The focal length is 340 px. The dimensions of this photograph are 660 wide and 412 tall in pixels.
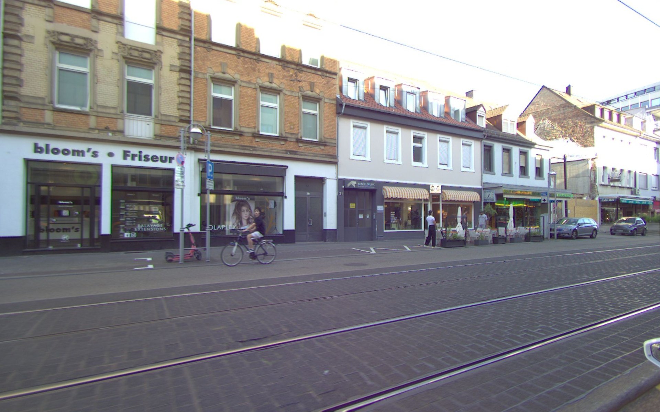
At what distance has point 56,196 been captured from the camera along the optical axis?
52.1ft

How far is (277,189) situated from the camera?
58.3 ft

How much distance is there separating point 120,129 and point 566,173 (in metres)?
39.9

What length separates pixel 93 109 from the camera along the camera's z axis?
13.0 m

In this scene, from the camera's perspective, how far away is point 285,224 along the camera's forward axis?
1715 cm

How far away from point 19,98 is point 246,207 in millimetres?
9065

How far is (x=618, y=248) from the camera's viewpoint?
13.6 metres

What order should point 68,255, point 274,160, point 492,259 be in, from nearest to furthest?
point 492,259
point 68,255
point 274,160

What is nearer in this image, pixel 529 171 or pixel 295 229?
pixel 295 229

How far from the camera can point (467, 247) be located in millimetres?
15481

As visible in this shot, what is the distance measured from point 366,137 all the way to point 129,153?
1212 cm

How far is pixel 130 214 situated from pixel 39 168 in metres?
4.57

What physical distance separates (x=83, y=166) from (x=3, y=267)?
5292 millimetres

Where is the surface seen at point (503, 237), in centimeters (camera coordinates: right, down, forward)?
(975, 161, 1936)

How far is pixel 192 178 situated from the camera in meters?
15.0

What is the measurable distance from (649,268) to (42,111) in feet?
63.8

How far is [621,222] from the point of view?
28.7 metres

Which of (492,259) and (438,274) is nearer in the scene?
(438,274)

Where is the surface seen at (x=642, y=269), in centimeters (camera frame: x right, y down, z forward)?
(780, 147, 853)

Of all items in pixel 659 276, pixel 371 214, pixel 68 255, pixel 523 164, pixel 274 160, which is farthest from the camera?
pixel 523 164

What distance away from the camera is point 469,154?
80.5ft

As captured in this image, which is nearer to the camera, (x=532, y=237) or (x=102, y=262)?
(x=102, y=262)

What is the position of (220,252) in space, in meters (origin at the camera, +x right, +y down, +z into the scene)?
(-4.30, 1.63, 13.05)
